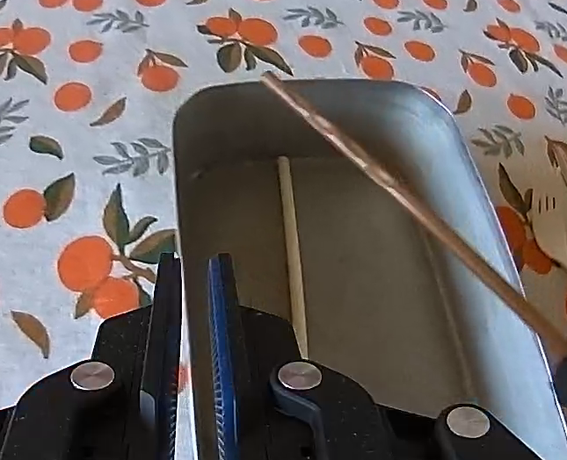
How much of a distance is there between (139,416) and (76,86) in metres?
0.24

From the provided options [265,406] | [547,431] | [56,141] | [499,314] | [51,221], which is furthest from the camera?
[56,141]

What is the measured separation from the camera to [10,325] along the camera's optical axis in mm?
203

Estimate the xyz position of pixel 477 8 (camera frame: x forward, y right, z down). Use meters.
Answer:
(0.374, 0.156, -0.162)

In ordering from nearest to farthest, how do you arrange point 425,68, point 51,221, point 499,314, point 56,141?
point 499,314 < point 51,221 < point 56,141 < point 425,68

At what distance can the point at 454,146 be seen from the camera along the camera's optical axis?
227mm

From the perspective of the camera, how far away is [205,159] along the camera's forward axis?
245 millimetres

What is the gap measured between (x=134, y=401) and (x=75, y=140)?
0.21 m

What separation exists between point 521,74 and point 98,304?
30.6 centimetres

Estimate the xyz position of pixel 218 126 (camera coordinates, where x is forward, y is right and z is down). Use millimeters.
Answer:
(231, -28, -45)

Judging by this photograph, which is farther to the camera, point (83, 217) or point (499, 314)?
point (83, 217)

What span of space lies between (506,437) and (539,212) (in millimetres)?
234

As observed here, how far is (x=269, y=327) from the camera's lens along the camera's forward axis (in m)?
0.10

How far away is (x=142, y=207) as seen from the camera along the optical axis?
24.3 centimetres

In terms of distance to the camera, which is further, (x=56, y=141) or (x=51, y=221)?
(x=56, y=141)

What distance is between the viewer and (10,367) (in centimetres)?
19.5

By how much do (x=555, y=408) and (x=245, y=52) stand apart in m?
0.25

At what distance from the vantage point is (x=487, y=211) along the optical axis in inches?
8.14

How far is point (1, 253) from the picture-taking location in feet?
0.71

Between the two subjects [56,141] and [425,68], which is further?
[425,68]

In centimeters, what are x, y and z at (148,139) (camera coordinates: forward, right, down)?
(26.3, -6.8, -4.5)

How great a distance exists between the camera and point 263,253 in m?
0.24

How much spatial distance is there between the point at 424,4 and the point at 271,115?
203 millimetres
